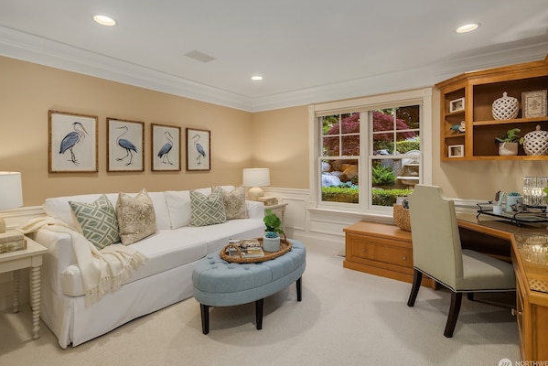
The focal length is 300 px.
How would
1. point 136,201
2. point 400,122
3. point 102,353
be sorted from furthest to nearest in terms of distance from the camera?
1. point 400,122
2. point 136,201
3. point 102,353

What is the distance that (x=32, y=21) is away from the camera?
2.44 meters

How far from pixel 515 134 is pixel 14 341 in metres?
4.69

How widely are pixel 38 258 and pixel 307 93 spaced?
3748mm

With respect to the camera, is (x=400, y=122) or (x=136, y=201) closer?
(x=136, y=201)

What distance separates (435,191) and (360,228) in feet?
4.85

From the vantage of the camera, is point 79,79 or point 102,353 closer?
point 102,353

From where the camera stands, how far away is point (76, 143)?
309cm

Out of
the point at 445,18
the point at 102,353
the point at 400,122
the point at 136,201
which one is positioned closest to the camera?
the point at 102,353

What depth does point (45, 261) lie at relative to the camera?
231cm

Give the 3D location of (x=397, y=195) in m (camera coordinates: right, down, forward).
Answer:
(1.66, 0.17, 4.00)

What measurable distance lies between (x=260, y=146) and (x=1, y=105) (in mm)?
3340

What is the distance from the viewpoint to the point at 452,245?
84.8 inches

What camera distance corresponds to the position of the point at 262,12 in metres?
2.29

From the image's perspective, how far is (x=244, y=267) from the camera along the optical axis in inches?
91.7

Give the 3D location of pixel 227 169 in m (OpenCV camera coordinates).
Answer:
(-0.76, -0.21, 4.82)

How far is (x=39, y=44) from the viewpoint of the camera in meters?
2.76

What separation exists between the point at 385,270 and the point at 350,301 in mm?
825

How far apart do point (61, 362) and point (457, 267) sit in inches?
109

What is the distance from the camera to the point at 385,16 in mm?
2352

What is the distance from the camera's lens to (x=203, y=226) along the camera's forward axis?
357 cm

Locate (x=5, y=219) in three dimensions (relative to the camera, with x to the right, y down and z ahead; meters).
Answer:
(-2.37, 0.32, 2.62)

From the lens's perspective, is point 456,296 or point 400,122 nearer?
point 456,296
